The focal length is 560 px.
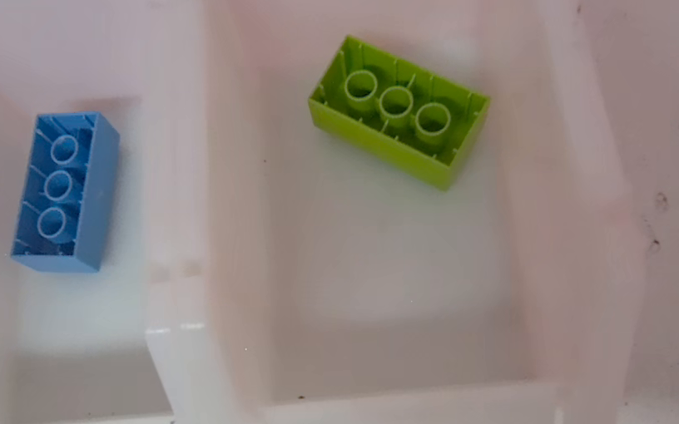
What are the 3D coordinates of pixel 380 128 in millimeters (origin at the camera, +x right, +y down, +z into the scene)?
(15, -30, 235)

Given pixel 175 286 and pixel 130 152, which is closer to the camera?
pixel 175 286

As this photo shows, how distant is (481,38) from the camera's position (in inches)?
9.97

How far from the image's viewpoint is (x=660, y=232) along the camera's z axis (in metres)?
0.224

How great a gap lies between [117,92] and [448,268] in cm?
17.0

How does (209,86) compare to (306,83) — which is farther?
(306,83)

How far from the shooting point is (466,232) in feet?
0.751

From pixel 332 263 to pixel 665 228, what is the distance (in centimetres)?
12.7

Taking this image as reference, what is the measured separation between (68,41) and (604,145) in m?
0.205

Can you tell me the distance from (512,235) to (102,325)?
175mm

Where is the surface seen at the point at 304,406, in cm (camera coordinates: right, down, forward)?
(-1.2, 5.8, 17.0)

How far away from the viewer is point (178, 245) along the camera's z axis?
0.158m

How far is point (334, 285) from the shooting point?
8.93 inches

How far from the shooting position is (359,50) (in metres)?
0.239

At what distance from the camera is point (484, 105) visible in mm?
225

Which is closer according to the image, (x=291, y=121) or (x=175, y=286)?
(x=175, y=286)

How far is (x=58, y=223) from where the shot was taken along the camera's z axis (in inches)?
9.41

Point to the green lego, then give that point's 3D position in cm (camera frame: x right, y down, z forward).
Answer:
[397,110], at (2.2, -3.6, 23.8)
